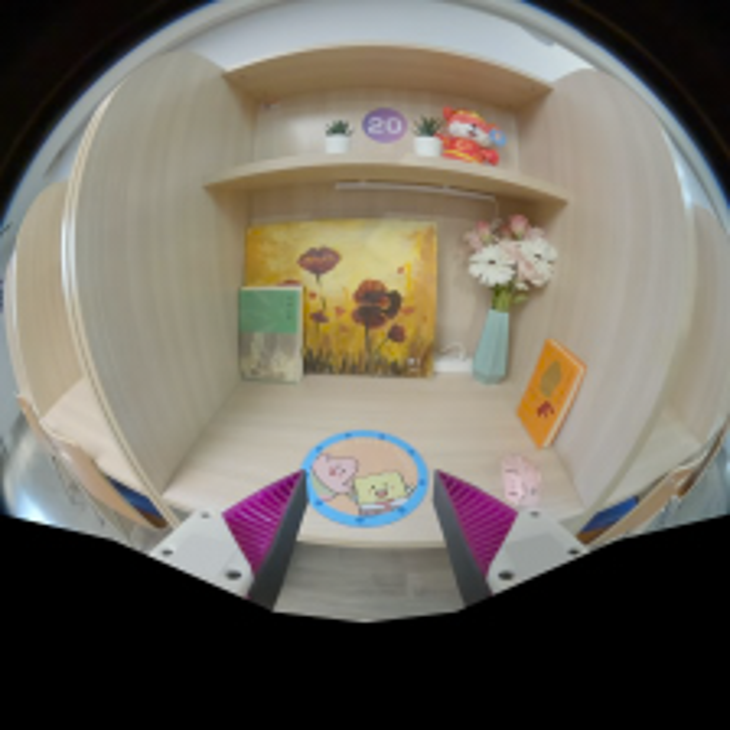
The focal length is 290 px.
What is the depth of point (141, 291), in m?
0.328
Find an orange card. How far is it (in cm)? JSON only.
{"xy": [549, 392], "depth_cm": 47.6}
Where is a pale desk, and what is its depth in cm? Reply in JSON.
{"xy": [229, 457], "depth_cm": 47.6}
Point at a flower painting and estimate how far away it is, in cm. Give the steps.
Position in the image: (340, 294)
Edges: (340, 219), (340, 373)
Size in the image = 373 - 219 = 154 px
True size: about 39.4 cm
Depth = focal length * true size / size in the image = 290 * 39.4 / 154 = 74.2 cm
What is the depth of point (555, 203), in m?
0.436
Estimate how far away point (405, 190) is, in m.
0.628
